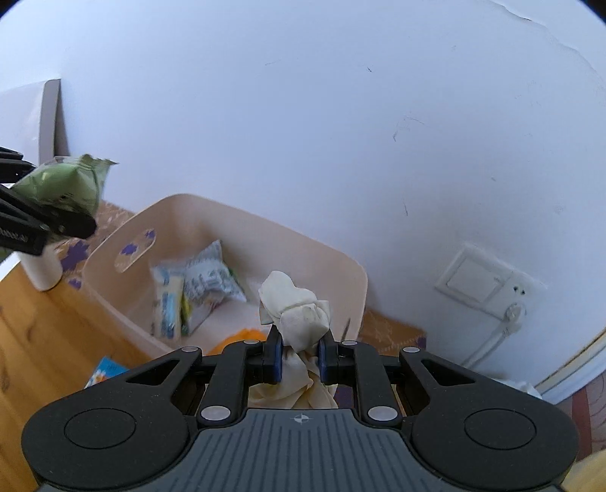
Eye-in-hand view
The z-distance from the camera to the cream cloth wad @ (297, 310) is 111 millimeters.
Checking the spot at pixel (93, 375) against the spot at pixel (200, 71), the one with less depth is the spot at pixel (93, 375).
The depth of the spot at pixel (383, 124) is 266 millimeters.
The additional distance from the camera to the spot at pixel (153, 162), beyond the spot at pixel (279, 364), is 306 millimeters.
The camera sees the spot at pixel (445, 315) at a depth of 341 millimeters.
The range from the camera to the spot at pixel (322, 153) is 325 millimeters.
